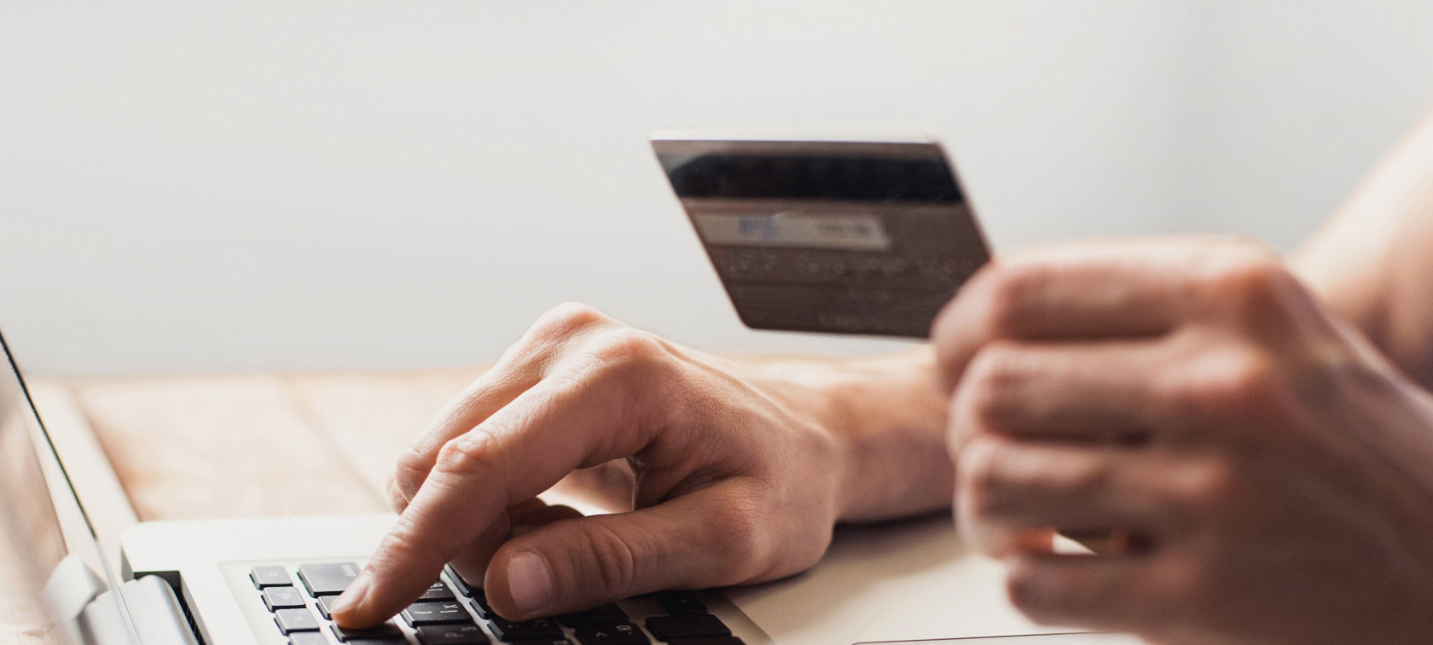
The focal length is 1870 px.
Relative to the camera, the credit card @ (827, 228) sits at a depth of 18 inches.
Looking through the camera, the surface at (839, 208) is about 18 inches away.
Comparing the surface at (774, 544) with the surface at (921, 171), the nearer to the camera is the surface at (921, 171).
The depth at the surface at (1192, 534) is 15 inches.
